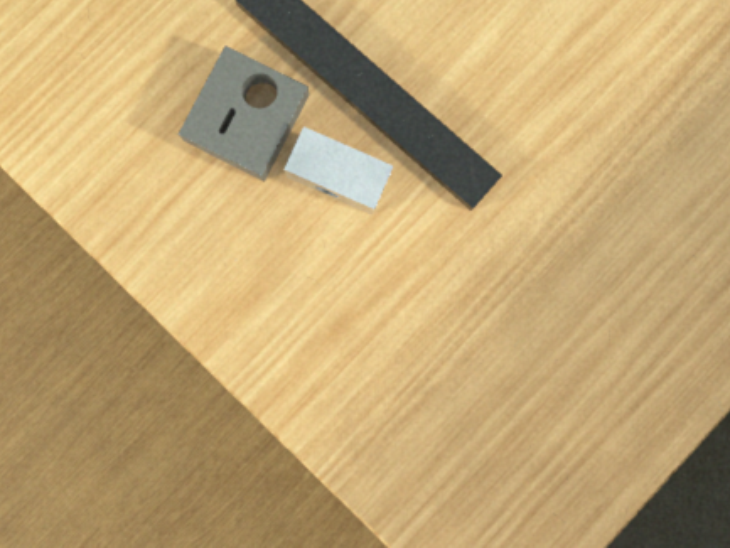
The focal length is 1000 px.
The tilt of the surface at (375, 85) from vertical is 90°.
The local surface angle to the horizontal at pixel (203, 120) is 0°.
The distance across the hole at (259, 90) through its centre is 2.3 cm.
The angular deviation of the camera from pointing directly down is 3°.
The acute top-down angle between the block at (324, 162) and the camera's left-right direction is 24°.
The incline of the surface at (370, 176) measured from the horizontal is 0°.
